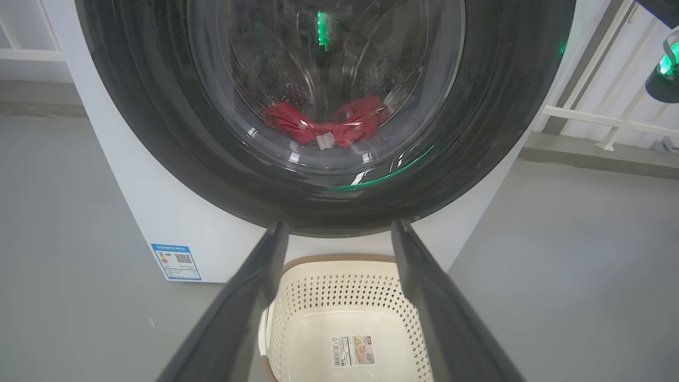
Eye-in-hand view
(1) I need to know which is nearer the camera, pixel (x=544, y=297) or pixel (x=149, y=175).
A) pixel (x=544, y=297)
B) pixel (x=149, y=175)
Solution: B
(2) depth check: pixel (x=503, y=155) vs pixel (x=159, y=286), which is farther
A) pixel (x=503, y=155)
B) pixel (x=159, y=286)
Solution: B
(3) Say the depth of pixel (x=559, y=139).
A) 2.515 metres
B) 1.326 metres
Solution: B
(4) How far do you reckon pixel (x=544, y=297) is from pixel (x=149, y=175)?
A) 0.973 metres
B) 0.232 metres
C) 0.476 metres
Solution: A
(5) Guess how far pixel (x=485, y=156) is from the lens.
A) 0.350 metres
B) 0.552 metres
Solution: A
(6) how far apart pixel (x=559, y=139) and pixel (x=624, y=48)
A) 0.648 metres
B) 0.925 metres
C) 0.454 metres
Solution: C
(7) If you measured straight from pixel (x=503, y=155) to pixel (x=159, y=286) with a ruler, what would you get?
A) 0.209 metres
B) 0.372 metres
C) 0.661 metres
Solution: C
